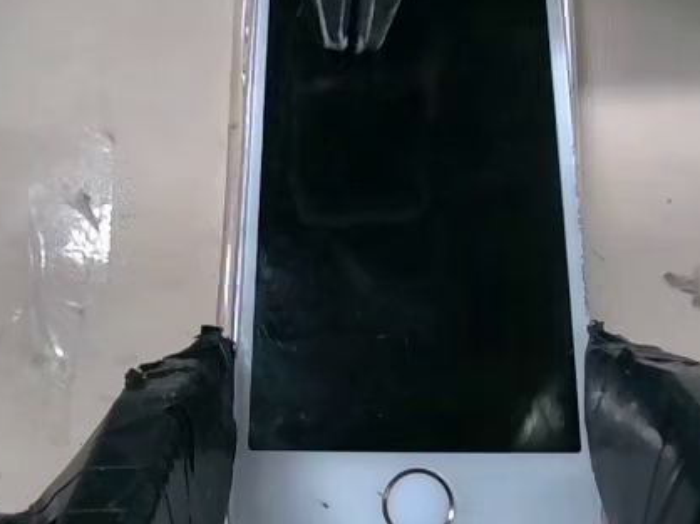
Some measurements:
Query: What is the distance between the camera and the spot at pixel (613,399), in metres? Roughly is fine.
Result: 0.09 m
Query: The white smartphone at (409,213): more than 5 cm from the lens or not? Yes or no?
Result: yes
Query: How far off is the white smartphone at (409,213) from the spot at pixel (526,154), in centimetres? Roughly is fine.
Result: 2 cm
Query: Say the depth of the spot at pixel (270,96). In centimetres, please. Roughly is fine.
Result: 11 cm
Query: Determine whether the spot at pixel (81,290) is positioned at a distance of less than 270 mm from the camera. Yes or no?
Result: yes
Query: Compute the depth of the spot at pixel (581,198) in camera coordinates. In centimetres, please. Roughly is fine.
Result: 12 cm
